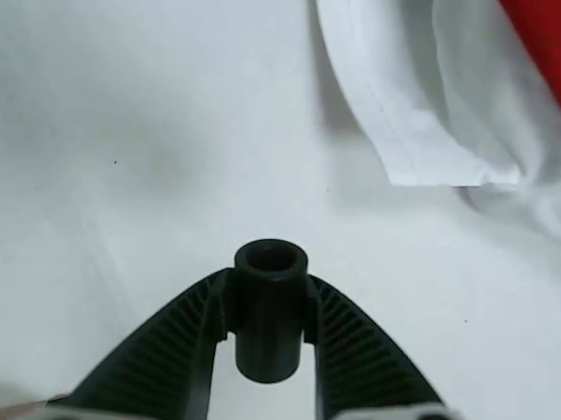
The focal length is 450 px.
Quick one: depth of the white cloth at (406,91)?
17.7 cm
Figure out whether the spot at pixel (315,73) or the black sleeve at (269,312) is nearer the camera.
the black sleeve at (269,312)
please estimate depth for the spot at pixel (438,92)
17.8 cm
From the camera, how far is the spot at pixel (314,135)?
18.5 cm
